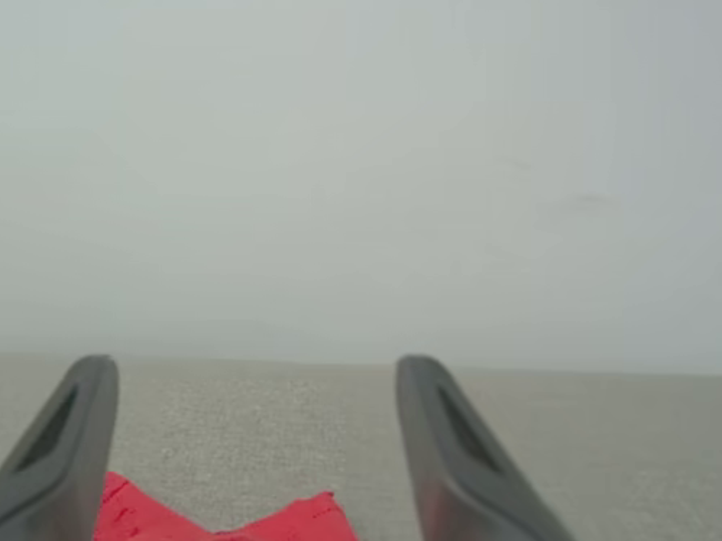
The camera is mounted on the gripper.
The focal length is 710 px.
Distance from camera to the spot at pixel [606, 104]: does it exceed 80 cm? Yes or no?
No
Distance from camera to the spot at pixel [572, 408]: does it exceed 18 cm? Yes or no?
Yes
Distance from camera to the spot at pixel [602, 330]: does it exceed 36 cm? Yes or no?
Yes
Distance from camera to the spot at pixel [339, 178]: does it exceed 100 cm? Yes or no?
No
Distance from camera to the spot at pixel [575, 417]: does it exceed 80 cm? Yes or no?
No
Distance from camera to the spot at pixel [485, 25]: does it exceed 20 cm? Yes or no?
Yes
